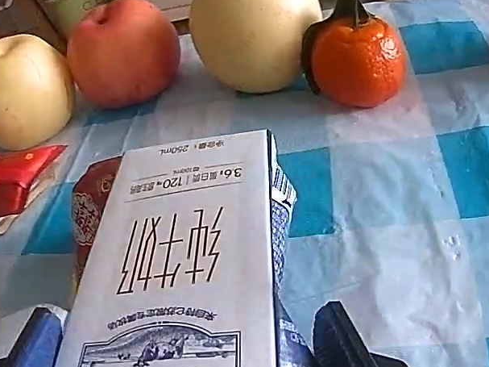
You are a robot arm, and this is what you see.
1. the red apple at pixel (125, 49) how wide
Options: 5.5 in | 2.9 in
2.9 in
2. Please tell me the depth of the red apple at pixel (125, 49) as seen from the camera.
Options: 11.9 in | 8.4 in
11.9 in
